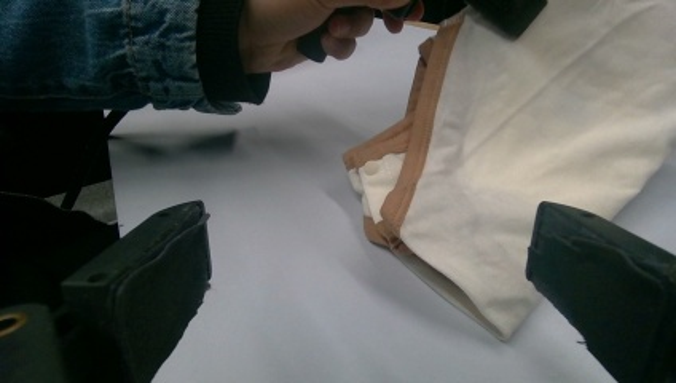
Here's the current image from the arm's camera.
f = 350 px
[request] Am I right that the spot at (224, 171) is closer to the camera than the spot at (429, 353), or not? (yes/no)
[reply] No
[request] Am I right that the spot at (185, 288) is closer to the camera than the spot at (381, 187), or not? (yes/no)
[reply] Yes
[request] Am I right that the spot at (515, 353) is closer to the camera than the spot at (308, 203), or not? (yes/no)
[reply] Yes
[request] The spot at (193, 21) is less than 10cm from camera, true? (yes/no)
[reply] No
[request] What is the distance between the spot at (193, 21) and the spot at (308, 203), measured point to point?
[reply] About 13.2cm.
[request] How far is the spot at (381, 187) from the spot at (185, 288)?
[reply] That's roughly 14.9cm.
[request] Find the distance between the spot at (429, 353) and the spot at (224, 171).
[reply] Approximately 19.1cm.
